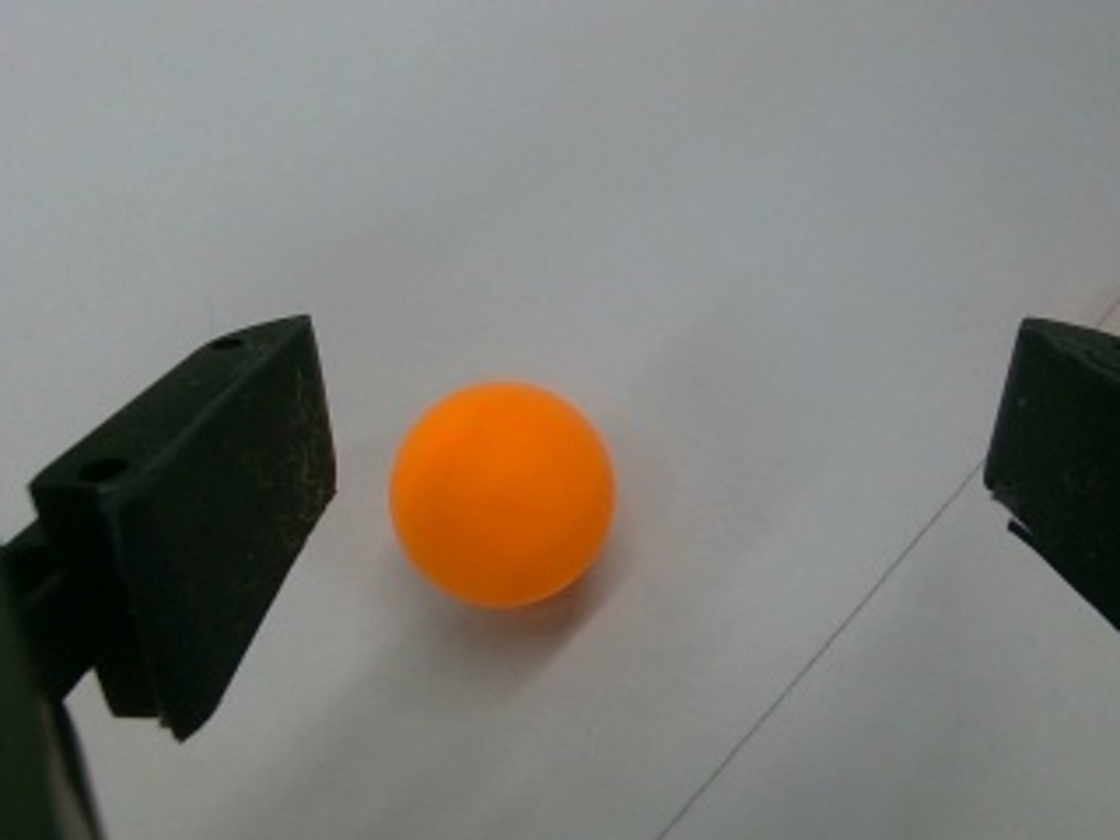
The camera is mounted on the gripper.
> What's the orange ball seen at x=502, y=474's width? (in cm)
It's about 3.8 cm across.
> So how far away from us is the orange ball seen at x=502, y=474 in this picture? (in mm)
The depth is 124 mm.
